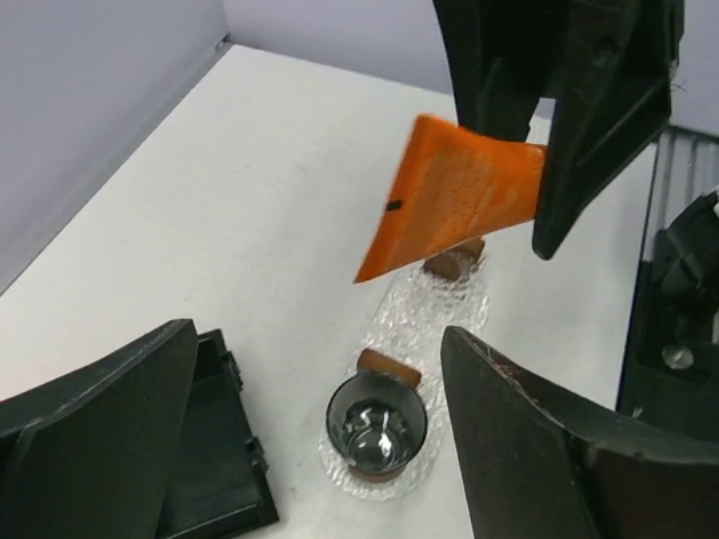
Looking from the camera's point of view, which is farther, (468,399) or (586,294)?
(586,294)

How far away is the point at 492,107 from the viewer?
8.59 inches

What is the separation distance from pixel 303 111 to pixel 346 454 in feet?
1.831

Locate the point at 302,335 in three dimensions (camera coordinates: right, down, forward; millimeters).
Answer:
(-65, 75, 591)

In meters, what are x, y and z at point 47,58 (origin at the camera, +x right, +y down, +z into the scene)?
(-0.376, -0.255, 0.610)

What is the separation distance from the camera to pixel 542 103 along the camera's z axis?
771 mm

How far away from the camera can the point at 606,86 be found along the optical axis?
0.180m

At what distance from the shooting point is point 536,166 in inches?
7.68

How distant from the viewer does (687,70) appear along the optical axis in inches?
27.85

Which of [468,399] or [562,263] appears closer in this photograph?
[468,399]

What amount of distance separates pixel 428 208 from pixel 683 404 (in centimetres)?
53.8

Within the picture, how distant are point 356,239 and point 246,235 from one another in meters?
0.143

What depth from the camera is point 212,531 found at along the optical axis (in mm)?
441

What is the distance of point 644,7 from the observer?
0.178 meters

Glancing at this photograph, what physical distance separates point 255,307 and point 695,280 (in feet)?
1.550

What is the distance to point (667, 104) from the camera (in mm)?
212

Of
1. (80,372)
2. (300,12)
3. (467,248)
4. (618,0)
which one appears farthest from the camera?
(300,12)

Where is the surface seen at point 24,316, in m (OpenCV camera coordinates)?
(-0.399, 0.056, 0.600)

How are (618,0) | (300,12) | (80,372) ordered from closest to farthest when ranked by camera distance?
(80,372) < (618,0) < (300,12)

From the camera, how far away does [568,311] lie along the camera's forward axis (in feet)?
2.003

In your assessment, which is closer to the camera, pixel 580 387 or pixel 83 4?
pixel 580 387

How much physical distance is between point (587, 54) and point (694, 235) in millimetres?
435

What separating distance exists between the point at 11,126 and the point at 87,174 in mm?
138
